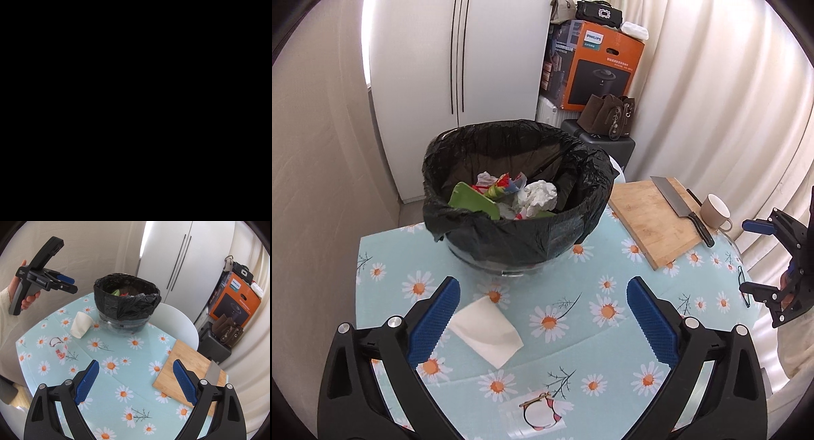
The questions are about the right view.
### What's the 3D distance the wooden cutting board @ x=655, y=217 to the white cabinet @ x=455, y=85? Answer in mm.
about 1133 mm

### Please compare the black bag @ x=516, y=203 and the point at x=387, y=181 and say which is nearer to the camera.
the black bag @ x=516, y=203

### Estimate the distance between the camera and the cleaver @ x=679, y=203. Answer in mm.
about 530 mm

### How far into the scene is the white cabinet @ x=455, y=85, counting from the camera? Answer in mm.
about 891 mm

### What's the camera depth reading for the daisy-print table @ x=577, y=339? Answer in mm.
about 289 mm

